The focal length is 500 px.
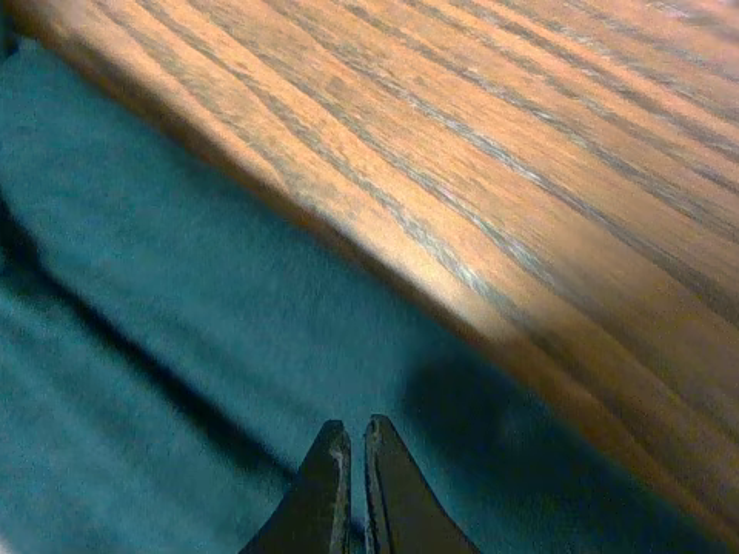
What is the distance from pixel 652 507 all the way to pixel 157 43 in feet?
0.57

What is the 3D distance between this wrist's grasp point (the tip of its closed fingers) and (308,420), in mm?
32

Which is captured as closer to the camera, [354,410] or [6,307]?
[354,410]

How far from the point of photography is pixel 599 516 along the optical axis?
0.346ft

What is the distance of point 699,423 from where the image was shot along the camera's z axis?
10.1cm

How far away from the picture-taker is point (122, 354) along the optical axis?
0.14 meters

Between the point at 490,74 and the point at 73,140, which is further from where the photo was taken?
the point at 73,140

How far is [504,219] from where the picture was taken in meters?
0.11

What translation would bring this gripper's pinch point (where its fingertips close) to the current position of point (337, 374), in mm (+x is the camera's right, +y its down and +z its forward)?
(-4, -10, 28)

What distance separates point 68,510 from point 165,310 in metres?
0.07

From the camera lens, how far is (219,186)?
0.449 ft

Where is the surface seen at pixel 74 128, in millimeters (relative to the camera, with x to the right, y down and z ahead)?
(-91, -46, 151)

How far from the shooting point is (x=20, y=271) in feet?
0.50

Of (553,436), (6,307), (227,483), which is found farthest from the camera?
(6,307)

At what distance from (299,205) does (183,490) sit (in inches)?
3.24

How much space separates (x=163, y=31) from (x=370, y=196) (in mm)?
85

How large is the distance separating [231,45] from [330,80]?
3.4cm

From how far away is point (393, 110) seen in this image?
12.3cm

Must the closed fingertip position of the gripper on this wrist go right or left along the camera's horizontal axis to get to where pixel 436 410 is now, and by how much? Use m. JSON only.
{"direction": "right", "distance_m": 0.019}

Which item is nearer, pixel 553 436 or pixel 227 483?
pixel 553 436

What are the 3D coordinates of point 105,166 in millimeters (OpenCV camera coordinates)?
(-79, -33, 147)

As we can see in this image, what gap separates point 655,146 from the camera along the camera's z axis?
0.10 meters

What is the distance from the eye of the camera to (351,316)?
12.3cm

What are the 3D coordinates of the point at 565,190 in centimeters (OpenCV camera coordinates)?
(4.3, -1.9, 11.0)

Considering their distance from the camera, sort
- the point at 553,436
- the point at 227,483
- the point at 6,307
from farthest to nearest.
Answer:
the point at 6,307 → the point at 227,483 → the point at 553,436

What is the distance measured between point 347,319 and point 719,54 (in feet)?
0.32

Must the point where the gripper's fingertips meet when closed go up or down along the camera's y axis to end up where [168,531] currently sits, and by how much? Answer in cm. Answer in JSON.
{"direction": "down", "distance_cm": 3.5}
